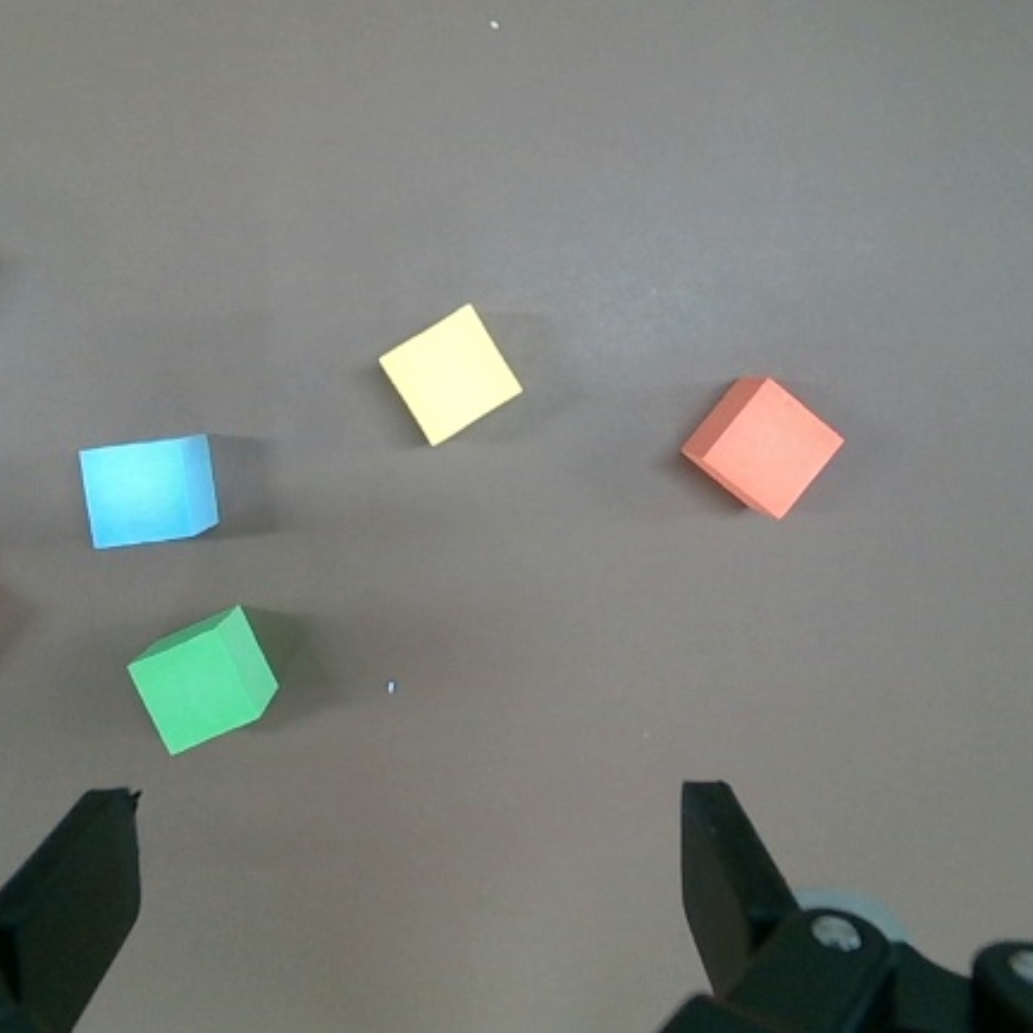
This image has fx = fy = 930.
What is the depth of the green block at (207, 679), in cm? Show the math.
True size ~ 7.8 cm
Edge pixels: (148, 710), (265, 651)
Size in the image = sqrt((265 - 148)**2 + (710 - 651)**2) = 131 px
Depth = focal length * true size / size in the image = 930 * 7.8 / 131 = 55.4 cm
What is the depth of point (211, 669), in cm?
55.0
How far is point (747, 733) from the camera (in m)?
0.62
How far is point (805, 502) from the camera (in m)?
0.60
